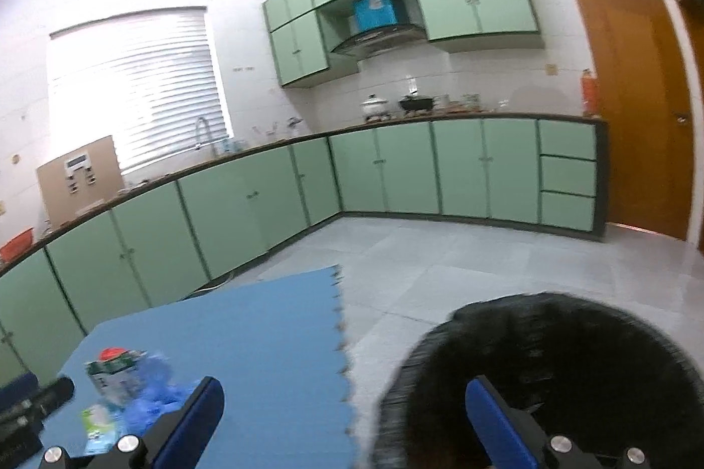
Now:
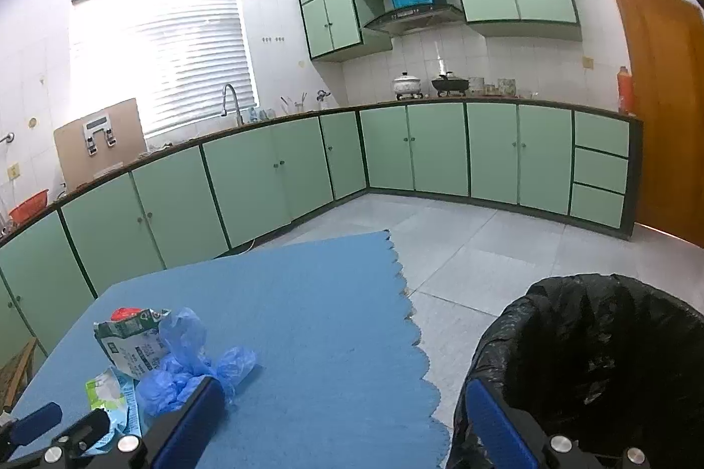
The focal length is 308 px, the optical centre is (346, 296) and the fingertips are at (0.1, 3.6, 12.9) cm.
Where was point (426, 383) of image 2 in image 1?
[345, 405]
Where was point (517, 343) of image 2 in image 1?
[429, 367]
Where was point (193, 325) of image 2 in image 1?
[162, 364]
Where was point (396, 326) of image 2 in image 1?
[328, 357]
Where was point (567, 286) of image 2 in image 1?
[487, 310]
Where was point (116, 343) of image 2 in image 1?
[105, 378]
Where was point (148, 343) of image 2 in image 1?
[131, 378]
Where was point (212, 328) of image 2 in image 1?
[178, 365]
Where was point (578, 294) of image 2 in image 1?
[501, 316]
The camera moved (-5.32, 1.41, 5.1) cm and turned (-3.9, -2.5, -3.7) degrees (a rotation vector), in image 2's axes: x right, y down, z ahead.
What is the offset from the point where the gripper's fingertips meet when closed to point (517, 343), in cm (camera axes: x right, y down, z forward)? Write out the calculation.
Same point in image 1: (429, 367)
Lens distortion: too large to triangulate
Estimated depth ≈ 21.6 cm
Right of the camera ≈ 13.6 cm
Down from the camera ≈ 3.8 cm
From the fingertips = (right, down, depth) - fingertips = (13.6, 3.8, 21.6) - (0.1, 3.6, 12.9) = (13.5, 0.2, 8.7) cm
Would closing now pinch that exact spot? no
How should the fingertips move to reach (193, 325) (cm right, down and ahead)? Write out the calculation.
Same point in image 1: (162, 364)
Lens distortion: too large to triangulate
Estimated depth ≈ 20.5 cm
Right of the camera ≈ -11.2 cm
Down from the camera ≈ 2.1 cm
From the fingertips = (right, down, depth) - fingertips = (-11.2, 2.1, 20.5) - (0.1, 3.6, 12.9) = (-11.3, -1.5, 7.6) cm
Would closing now pinch that exact spot? no
